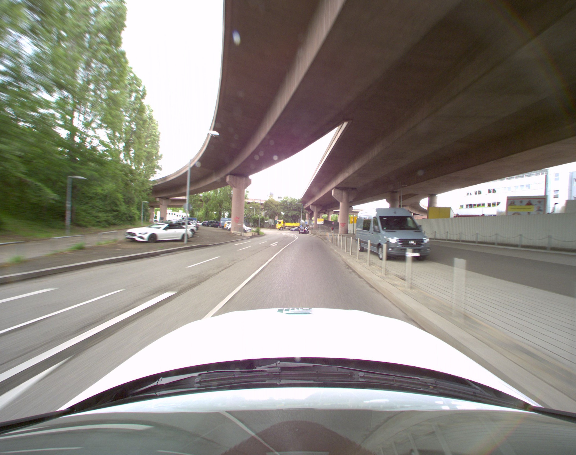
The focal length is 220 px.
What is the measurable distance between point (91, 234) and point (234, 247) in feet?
42.4

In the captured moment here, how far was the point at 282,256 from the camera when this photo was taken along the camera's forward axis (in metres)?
11.1

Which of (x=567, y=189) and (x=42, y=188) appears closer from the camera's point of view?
(x=42, y=188)

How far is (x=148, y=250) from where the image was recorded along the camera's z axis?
11404mm

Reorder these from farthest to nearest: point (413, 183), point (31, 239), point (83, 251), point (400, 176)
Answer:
point (400, 176) > point (413, 183) > point (31, 239) > point (83, 251)

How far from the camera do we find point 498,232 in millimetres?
19935

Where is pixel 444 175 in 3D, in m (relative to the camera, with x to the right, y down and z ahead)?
(23.07, -7.64, 32.64)

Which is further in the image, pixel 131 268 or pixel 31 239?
pixel 31 239

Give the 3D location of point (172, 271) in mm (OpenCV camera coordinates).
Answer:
(-4028, 1495, 7282)

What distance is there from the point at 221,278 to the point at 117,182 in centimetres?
2778

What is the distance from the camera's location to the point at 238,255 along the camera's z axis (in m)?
11.7

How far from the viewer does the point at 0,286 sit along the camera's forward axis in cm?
521

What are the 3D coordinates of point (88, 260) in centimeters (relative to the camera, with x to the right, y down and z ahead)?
(-776, 128, 823)

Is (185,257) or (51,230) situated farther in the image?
(51,230)

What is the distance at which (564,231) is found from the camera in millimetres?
15512

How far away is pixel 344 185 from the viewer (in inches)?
1751

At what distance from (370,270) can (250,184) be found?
31865mm

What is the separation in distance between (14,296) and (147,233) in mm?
10821

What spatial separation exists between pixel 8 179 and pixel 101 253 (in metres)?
8.20

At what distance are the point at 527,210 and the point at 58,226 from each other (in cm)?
4021

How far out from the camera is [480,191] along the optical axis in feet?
243

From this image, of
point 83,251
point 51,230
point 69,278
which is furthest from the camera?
point 51,230

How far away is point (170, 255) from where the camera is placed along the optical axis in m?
11.1
